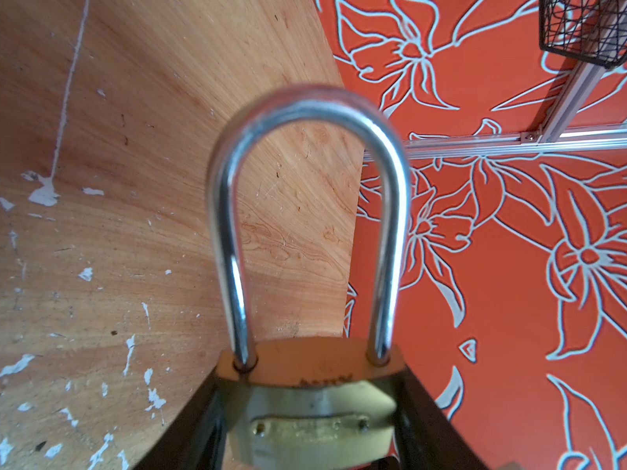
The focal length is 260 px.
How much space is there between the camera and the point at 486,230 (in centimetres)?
60.6

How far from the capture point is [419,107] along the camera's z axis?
1.903ft

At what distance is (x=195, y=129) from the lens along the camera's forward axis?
20.5 cm

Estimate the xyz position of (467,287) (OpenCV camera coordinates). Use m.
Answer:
(0.339, 0.107, 0.593)

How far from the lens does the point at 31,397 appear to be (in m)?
0.13

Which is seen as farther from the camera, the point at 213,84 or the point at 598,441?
the point at 598,441

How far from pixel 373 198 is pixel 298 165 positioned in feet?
1.34

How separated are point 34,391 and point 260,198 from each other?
207 mm

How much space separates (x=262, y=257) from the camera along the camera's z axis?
0.30m

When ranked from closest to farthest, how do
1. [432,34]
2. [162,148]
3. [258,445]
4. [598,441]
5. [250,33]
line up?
1. [258,445]
2. [162,148]
3. [250,33]
4. [432,34]
5. [598,441]

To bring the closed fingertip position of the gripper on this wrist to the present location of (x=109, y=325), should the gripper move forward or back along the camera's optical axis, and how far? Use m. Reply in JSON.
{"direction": "forward", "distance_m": 0.062}

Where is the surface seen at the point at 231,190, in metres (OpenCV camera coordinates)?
(-0.018, -0.009, 0.058)

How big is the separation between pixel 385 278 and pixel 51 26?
19.0cm

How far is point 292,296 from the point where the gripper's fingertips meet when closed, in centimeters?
27.5

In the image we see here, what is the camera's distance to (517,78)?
475 millimetres

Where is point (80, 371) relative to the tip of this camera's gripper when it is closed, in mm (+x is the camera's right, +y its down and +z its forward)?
(-127, 23, 50)

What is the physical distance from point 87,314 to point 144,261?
0.04 meters

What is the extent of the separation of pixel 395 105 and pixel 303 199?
0.36m

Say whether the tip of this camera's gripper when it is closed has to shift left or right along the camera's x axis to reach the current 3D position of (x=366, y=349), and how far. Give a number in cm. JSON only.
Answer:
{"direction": "right", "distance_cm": 1.9}

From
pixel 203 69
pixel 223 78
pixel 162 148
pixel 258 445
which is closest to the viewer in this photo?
pixel 258 445

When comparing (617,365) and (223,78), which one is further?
(617,365)

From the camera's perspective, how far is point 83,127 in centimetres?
13.8

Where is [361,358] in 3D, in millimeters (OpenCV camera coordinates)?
(14, 34, 80)

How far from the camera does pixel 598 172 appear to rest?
55.0 centimetres

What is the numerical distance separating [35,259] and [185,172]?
9.9 cm

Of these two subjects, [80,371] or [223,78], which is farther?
[223,78]

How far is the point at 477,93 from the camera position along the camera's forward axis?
1.703ft
